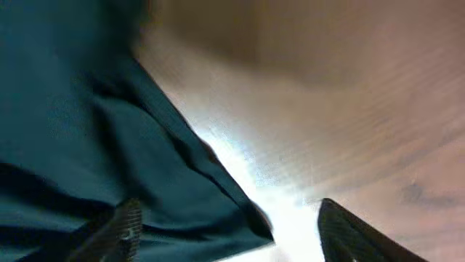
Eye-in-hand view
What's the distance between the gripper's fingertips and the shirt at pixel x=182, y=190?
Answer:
About 9.0 centimeters.
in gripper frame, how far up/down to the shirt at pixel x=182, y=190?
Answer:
Down: 4.4 centimeters.
